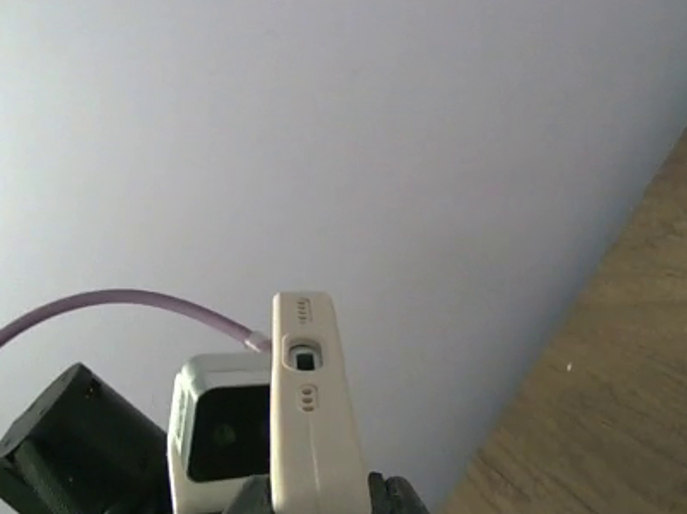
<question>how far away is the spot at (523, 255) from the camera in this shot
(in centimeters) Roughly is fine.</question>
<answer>73 cm.</answer>
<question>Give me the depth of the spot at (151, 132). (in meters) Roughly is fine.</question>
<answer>0.63 m.</answer>
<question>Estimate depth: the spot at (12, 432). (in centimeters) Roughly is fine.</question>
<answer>30 cm.</answer>
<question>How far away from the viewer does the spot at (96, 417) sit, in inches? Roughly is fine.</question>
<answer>12 in.</answer>
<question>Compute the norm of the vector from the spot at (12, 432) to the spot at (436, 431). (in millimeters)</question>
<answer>514 mm.</answer>
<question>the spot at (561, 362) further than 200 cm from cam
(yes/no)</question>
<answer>No.</answer>
